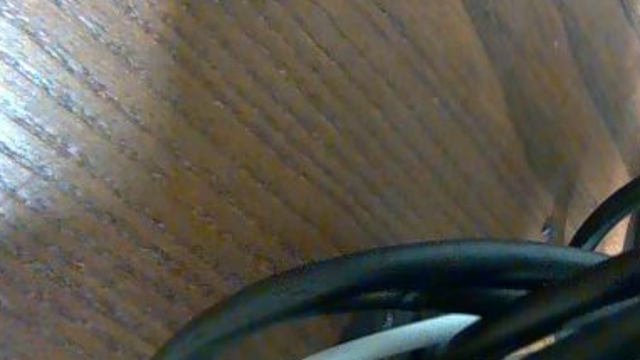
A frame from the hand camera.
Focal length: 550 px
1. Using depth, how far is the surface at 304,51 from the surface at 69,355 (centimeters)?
around 5.4 centimetres
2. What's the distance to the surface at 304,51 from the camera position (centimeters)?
around 8.3 centimetres
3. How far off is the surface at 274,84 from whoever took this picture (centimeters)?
around 8.3 centimetres
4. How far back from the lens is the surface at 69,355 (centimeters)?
around 8.4 centimetres
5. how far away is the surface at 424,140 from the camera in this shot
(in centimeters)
around 9.4 centimetres
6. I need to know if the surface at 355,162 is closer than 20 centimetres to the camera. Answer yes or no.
yes
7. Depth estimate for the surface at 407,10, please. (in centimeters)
around 8.7 centimetres
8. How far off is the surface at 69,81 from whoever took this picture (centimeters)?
around 7.5 centimetres
